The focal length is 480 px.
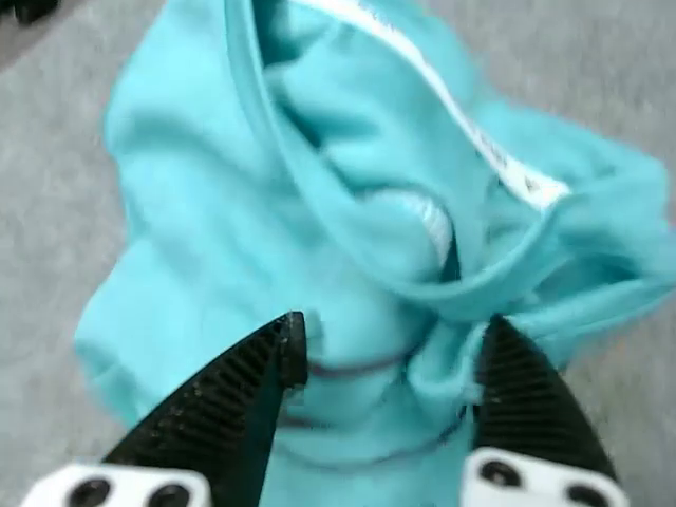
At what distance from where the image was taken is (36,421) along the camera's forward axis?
0.848ft

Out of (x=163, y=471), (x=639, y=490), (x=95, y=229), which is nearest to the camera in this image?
(x=163, y=471)

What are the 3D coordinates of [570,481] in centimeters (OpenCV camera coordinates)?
(3.7, 3.5, 7.3)

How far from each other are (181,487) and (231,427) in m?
0.018

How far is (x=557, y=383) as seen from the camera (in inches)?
3.91

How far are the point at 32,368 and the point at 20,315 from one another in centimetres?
3.2

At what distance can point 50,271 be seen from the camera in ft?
0.921

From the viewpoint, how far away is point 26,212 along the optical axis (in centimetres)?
29.0

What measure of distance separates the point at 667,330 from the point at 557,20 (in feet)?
0.554

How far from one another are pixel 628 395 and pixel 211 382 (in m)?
0.215

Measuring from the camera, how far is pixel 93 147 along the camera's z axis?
0.289 m

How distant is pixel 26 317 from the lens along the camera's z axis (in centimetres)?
27.5

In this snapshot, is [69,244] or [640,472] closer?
[640,472]

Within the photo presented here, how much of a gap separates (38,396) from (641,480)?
307mm

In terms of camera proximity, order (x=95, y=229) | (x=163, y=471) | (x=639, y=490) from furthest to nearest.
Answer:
(x=95, y=229) > (x=639, y=490) > (x=163, y=471)

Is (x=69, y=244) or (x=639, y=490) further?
(x=69, y=244)

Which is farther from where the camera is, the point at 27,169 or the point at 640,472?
the point at 27,169

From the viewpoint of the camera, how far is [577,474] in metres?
0.074

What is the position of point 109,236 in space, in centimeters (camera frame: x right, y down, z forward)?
(-12.4, -0.6, 27.7)

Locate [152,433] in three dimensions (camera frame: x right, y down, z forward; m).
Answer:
(-0.031, 0.034, 0.087)

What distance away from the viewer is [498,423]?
0.089 m

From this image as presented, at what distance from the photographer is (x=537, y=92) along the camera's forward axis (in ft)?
0.833

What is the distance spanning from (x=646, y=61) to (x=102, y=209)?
1.014ft
